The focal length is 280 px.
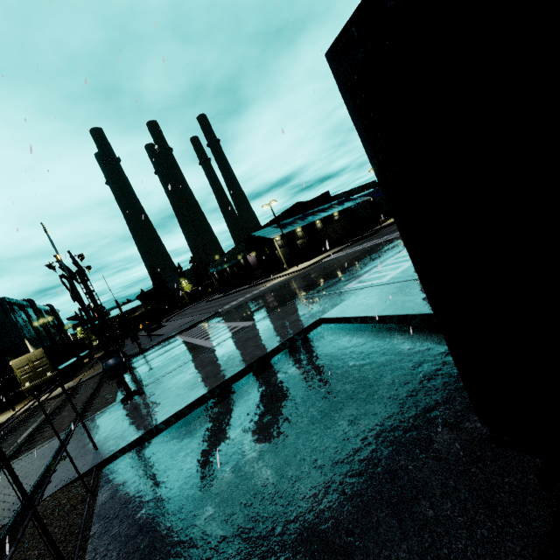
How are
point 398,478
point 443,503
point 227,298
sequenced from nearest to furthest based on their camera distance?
1. point 443,503
2. point 398,478
3. point 227,298

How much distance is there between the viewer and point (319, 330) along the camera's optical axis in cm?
995

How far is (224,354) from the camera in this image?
1066 cm

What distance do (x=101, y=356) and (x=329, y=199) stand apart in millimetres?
52817

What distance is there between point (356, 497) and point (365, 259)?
18.1 m

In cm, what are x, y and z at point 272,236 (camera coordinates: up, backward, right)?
(665, -4297, -114)

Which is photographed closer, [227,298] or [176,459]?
[176,459]

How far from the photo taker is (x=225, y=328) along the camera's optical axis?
18.3 meters

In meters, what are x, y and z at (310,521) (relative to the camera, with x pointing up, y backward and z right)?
(-2.84, -3.29, 0.35)

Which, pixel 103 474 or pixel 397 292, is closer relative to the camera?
pixel 103 474

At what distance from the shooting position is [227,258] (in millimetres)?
60188

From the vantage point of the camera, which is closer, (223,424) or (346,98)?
(346,98)

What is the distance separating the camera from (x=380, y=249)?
2156 centimetres

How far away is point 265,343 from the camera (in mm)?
9641

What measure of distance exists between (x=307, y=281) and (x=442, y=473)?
1972 centimetres

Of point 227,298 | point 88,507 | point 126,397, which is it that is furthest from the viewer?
point 227,298

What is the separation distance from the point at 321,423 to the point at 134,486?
357cm

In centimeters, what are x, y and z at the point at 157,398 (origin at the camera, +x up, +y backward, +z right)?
(-383, -904, -394)

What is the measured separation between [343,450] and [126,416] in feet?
24.5

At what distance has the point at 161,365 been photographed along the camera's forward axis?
15.8 m

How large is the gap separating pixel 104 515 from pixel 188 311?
62.4 metres

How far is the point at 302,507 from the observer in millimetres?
3523

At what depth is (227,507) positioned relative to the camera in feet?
12.6
